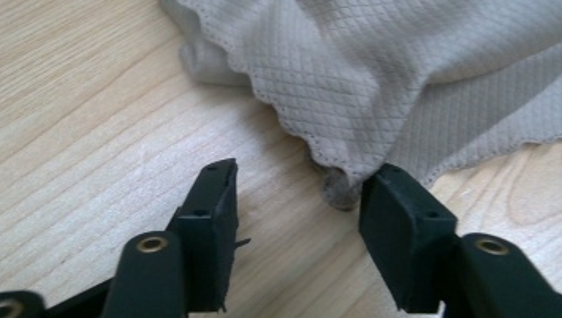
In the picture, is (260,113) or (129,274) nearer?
(129,274)

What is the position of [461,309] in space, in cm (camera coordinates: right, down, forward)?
(3.4, 2.8, 6.4)

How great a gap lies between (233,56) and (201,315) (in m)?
0.077

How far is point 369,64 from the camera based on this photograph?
100 mm

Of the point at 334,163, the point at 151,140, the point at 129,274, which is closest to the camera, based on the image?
the point at 129,274

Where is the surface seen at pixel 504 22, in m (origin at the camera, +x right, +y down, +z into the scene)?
(0.076, -0.046, 0.121)

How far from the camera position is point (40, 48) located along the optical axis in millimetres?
132

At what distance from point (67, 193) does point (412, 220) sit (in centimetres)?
10.6

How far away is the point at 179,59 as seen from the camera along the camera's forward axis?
0.430 ft

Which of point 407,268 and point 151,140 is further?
point 151,140

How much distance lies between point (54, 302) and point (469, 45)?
0.499 ft

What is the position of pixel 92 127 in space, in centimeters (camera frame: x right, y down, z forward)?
(-6.8, -1.1, 12.0)

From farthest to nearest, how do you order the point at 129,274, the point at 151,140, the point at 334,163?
the point at 151,140 → the point at 334,163 → the point at 129,274

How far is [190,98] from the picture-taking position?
125mm

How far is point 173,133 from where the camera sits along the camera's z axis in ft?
0.394

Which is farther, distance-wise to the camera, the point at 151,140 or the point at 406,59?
the point at 151,140

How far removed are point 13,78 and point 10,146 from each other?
29 millimetres

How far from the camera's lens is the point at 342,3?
0.103m

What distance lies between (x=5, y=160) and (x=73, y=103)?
3.0 centimetres

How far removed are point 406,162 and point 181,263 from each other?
2.68 inches

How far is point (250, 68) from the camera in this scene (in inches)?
3.83

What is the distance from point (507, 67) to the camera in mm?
110

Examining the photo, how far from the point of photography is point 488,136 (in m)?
0.104
